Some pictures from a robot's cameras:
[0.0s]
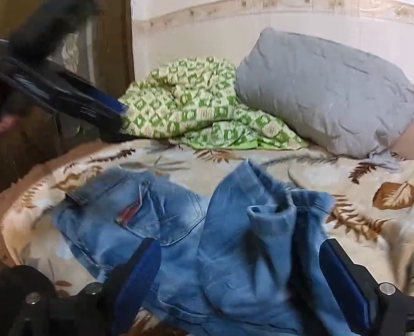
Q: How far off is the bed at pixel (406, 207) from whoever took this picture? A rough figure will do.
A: 32 centimetres
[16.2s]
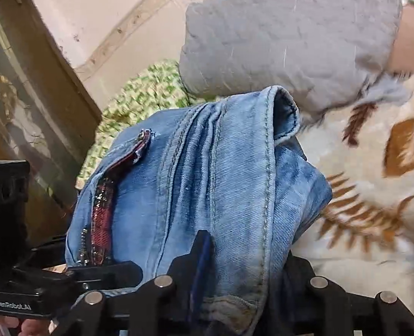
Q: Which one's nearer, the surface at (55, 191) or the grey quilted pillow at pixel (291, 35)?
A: the grey quilted pillow at pixel (291, 35)
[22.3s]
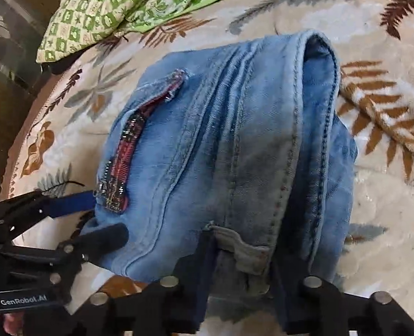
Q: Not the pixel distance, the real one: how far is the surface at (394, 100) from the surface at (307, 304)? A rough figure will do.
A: 21 centimetres
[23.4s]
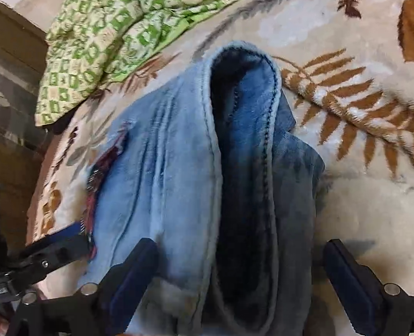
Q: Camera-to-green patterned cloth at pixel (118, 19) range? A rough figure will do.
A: 39 centimetres
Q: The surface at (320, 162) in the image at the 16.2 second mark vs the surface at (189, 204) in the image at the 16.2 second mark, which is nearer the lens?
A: the surface at (189, 204) in the image at the 16.2 second mark
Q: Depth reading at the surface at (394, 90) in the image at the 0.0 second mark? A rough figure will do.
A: 49 centimetres
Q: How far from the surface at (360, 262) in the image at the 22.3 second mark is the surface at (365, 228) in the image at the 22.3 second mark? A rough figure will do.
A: 3 centimetres
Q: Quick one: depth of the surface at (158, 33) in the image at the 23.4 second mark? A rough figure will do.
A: 41 centimetres
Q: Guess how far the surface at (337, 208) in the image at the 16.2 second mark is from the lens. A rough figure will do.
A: 24 centimetres
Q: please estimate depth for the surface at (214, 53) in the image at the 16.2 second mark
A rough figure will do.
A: 55 centimetres
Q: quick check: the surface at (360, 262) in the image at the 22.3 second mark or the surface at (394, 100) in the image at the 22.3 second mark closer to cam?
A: the surface at (360, 262) in the image at the 22.3 second mark
